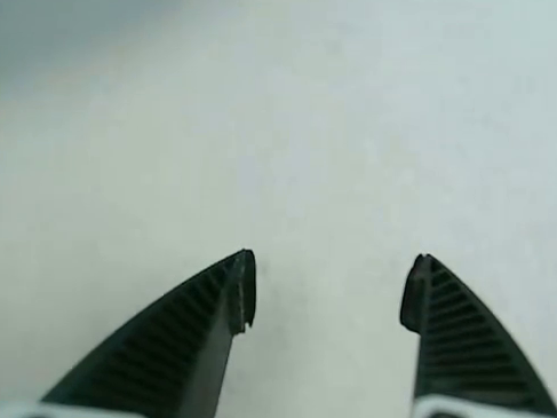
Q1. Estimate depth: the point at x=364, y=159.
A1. 22.1 cm

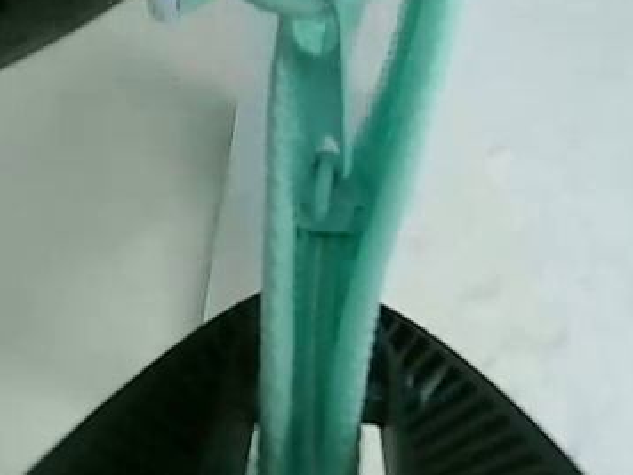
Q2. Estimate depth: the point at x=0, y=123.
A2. 27.1 cm

